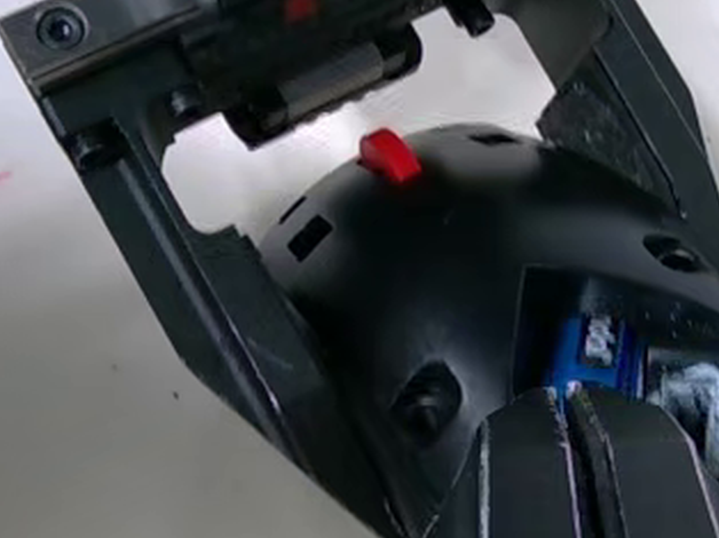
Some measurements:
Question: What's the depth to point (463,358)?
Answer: 0.121 m

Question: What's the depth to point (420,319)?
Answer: 0.127 m

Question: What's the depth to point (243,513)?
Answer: 0.149 m

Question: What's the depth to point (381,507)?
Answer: 0.124 m

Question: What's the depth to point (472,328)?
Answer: 0.123 m

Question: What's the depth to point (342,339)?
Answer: 0.132 m

